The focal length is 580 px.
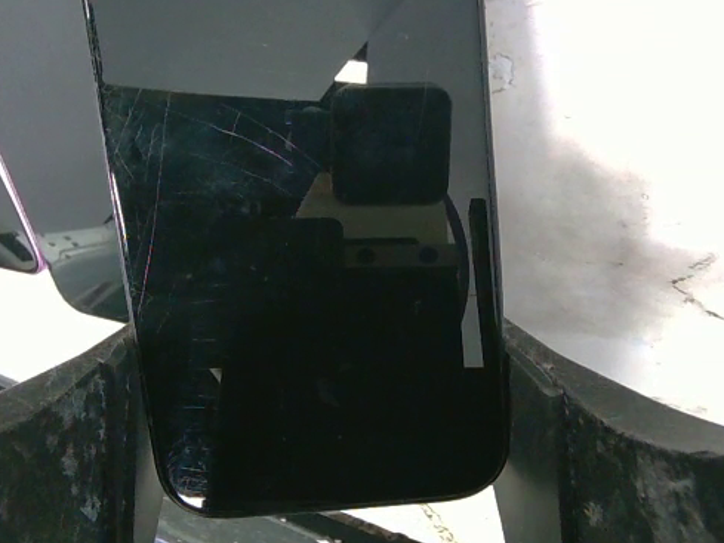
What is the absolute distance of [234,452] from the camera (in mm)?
116

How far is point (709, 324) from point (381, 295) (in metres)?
0.072

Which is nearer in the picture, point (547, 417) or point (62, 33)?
point (547, 417)

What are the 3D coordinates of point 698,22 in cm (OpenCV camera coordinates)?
(5.8, -4.3, 9.9)

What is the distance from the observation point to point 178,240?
0.110 meters

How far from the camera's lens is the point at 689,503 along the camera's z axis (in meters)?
0.054

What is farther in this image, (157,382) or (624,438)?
(157,382)

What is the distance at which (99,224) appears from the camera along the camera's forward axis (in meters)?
0.187

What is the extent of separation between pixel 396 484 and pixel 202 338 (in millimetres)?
48

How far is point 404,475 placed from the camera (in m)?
0.117

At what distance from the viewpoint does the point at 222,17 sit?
103mm

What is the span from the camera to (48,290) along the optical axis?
23.6cm

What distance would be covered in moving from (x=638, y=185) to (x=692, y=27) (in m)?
0.031

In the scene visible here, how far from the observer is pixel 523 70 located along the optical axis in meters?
0.115

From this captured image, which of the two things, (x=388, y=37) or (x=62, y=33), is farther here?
(x=62, y=33)

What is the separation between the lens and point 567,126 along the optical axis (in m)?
0.117

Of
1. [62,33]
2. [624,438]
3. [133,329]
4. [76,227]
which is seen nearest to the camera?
[624,438]

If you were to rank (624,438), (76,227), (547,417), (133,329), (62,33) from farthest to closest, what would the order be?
(76,227)
(62,33)
(133,329)
(547,417)
(624,438)

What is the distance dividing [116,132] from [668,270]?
0.115m

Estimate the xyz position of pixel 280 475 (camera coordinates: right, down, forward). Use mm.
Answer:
(-16, 41, 117)

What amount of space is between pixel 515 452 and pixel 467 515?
9.0 centimetres

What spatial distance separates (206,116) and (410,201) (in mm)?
41

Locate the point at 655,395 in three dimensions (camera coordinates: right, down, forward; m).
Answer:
(0.069, 0.029, 0.139)
